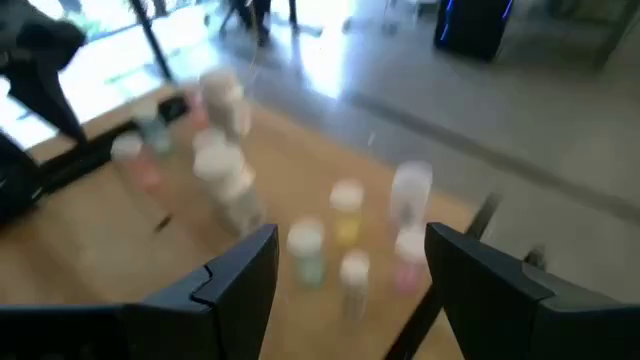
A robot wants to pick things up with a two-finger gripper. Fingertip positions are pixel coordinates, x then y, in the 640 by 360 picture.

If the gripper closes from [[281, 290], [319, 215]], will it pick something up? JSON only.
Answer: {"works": true}

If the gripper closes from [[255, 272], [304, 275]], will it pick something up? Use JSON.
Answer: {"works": false, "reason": "finger_hits_object"}

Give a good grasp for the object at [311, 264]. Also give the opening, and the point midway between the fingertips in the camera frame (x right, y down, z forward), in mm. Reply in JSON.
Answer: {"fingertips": [[280, 256], [333, 252]], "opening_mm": 47, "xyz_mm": [-17, 66, 287]}

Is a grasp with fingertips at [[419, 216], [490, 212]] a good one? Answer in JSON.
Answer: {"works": false, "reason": "finger_hits_object"}

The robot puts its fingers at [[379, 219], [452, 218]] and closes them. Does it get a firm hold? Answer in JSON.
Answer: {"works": false, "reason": "slips"}

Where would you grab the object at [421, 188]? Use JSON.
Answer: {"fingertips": [[381, 190], [437, 202]]}

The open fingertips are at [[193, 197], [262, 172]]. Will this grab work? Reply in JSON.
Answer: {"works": true}

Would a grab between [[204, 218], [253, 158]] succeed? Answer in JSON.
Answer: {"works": true}

